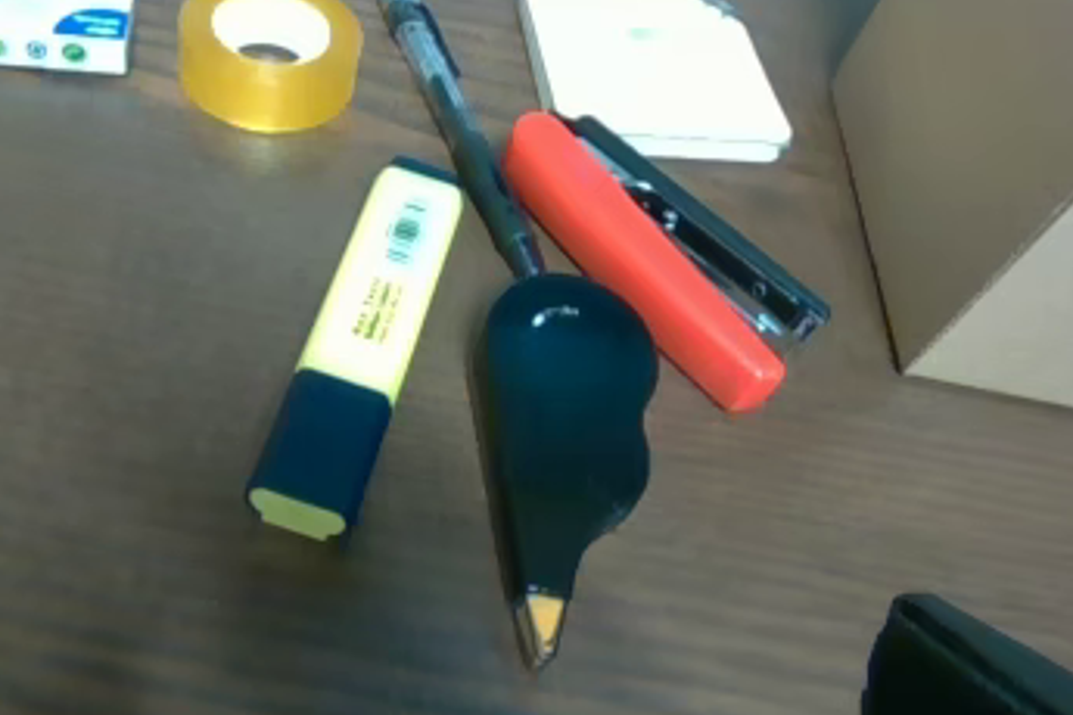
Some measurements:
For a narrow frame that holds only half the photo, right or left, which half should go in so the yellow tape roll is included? left
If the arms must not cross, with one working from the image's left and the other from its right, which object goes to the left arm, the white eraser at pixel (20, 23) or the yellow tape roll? the white eraser
